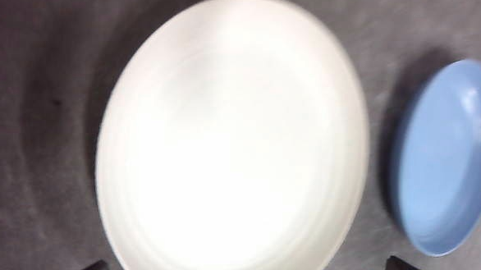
Operator: For a narrow frame that holds only half the photo, right or left, which half should go in so the blue plate @ column 452, row 157 is included?
Robot: right
Operator: If the gripper is at the image centre, which way, right or left, must it move in the image to get away from the blue plate @ column 452, row 157?
Robot: left
